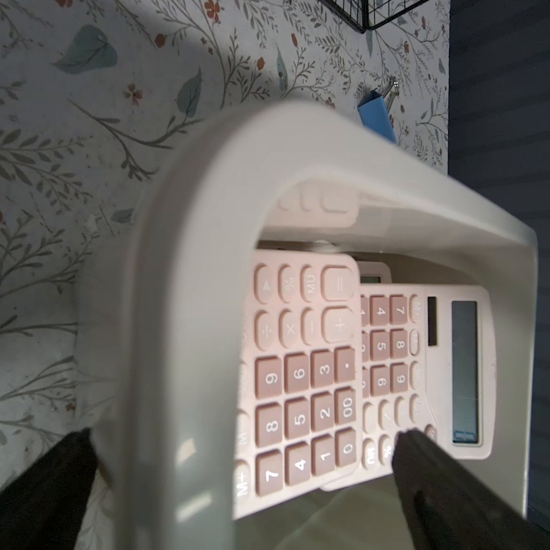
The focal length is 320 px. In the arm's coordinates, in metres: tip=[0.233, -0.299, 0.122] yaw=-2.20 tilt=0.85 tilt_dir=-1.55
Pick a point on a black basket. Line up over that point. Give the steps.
Black basket: pixel (367, 7)
Where the gripper would land: (112, 367)
Offset right in the image ≈ 0.250 m
Offset up in the image ≈ 0.301 m
Image right, in the arm's axes = (cos(yaw), sin(yaw)) = (cos(-2.20), sin(-2.20)) = (-0.589, -0.808)
Image up, in the arm's axes = (-sin(yaw), cos(yaw)) = (0.808, -0.589)
Move = offset right * image right + offset up * image up = 0.250 * (-0.589, -0.808) + 0.301 * (0.808, -0.589) = (0.096, -0.379) m
Target = tip + move = (0.233, -0.299) + (0.096, -0.379) = (0.329, -0.678) m
Distance to move = sqrt(0.096^2 + (-0.379)^2) = 0.391 m
Already lined up (within 0.02 m)? 0.391 >= 0.02, so no
